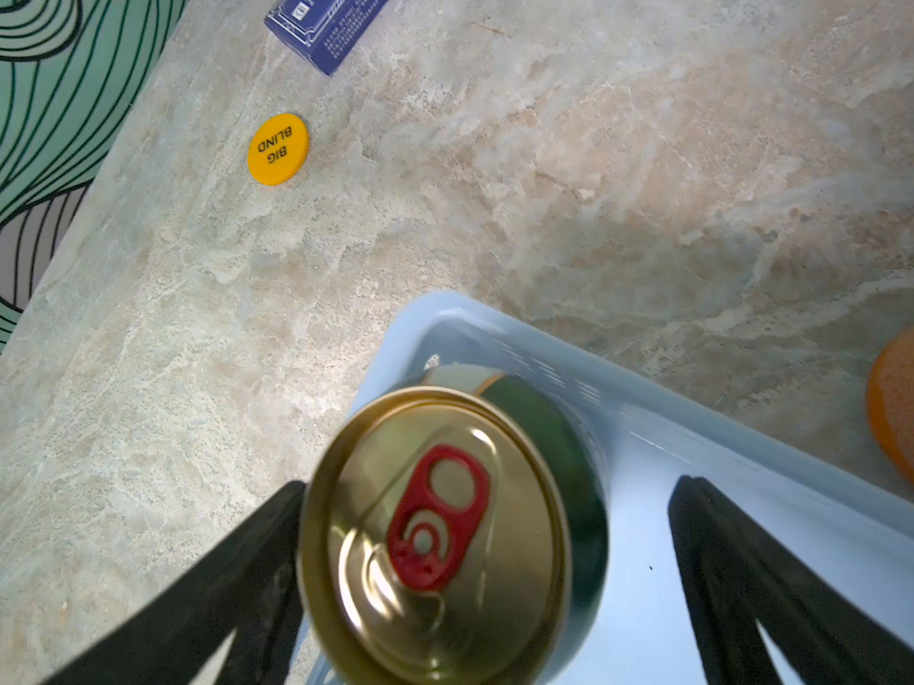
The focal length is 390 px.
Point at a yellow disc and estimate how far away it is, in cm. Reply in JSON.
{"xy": [280, 144], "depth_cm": 27.9}
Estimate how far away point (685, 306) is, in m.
0.175
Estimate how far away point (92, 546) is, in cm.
24.2
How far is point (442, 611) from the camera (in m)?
0.070
